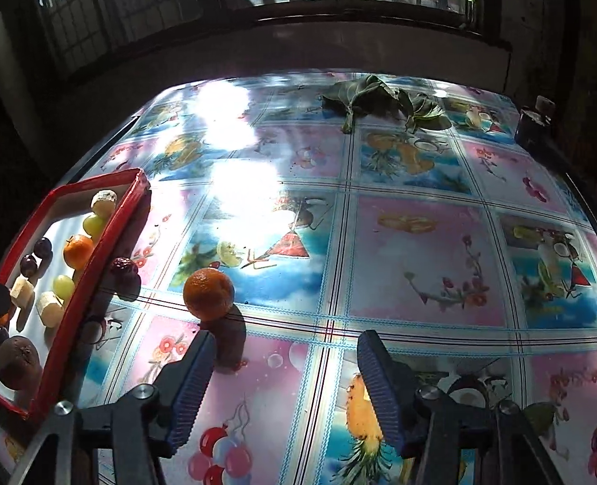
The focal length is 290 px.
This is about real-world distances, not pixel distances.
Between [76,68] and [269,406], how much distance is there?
2030 millimetres

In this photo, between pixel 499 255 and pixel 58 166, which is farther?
pixel 58 166

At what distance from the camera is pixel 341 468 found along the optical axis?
0.396 feet

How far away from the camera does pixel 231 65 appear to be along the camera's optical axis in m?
1.139

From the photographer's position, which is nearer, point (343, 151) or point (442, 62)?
point (343, 151)

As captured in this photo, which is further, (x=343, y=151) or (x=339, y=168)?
(x=343, y=151)

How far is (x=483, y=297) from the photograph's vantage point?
18.3 cm

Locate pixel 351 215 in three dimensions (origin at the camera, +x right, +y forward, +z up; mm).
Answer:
(47, 250, 24)

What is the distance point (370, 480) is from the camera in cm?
11.4

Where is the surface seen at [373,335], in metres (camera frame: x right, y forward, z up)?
(0.030, 0.109, -0.037)

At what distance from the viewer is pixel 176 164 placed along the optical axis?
1.142ft

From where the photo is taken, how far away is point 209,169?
32.5 cm

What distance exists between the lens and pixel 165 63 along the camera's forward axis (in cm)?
112.4

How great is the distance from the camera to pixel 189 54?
43.17 inches

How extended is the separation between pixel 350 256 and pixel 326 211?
0.054 m

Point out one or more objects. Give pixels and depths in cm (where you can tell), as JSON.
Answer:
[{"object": "fruit-patterned cloth", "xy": [419, 255], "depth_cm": 21.5}, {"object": "small dark box", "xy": [531, 124]}, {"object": "red date", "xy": [124, 267], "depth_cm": 21.3}]

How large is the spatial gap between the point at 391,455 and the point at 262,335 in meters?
0.114

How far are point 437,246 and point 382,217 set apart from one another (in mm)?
54
